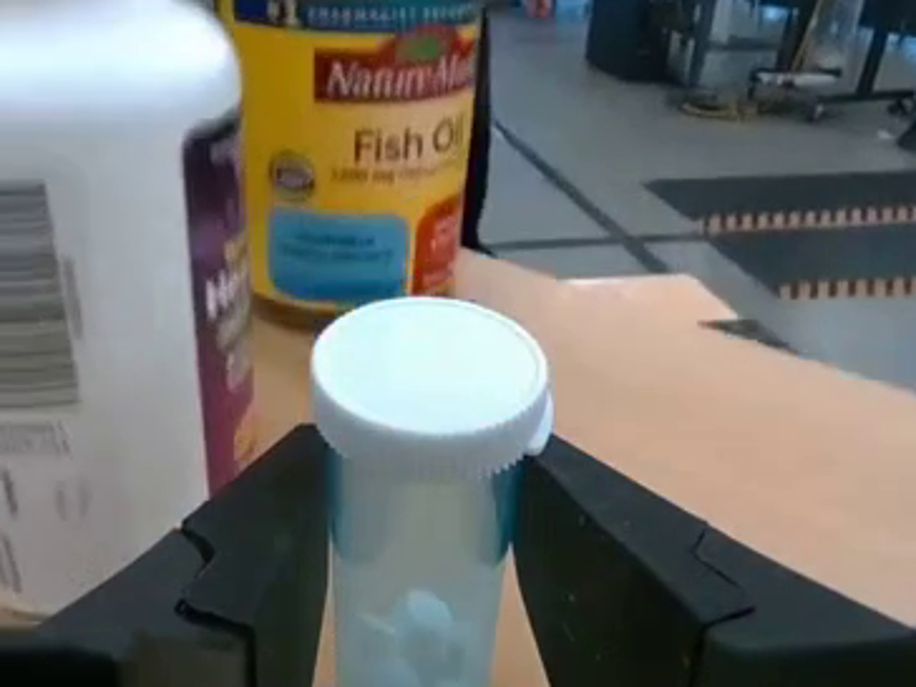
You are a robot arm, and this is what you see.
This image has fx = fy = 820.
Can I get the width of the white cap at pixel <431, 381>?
27 mm

